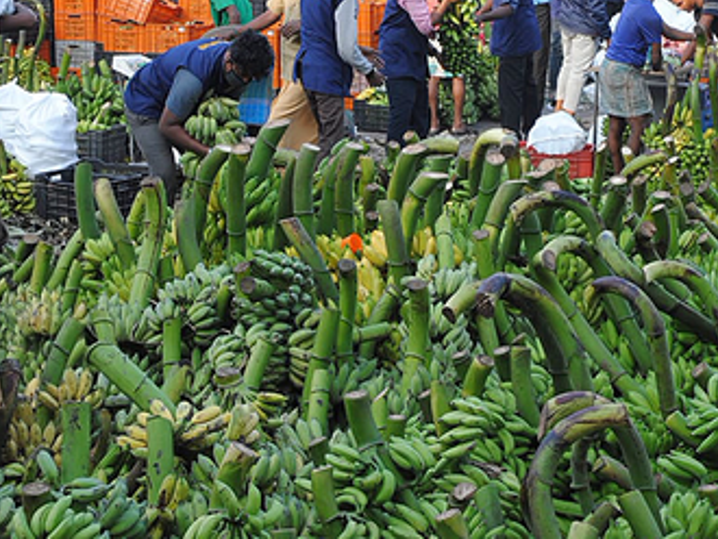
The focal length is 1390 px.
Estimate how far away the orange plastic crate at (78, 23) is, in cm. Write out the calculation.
Edge pixels: (54, 26), (97, 26)
Actual size ~ 39.0 cm
Size in pixels = 97 - 54 = 43 px
Distance from the camera = focal length * actual size / size in pixels = 1390 * 39.0 / 43 = 1260.7 cm
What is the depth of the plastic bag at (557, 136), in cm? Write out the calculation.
Edge pixels: (528, 134), (587, 134)
Actual size ~ 36.5 cm
Size in pixels = 587 - 528 = 59 px
Distance from the camera = focal length * actual size / size in pixels = 1390 * 36.5 / 59 = 859.9 cm
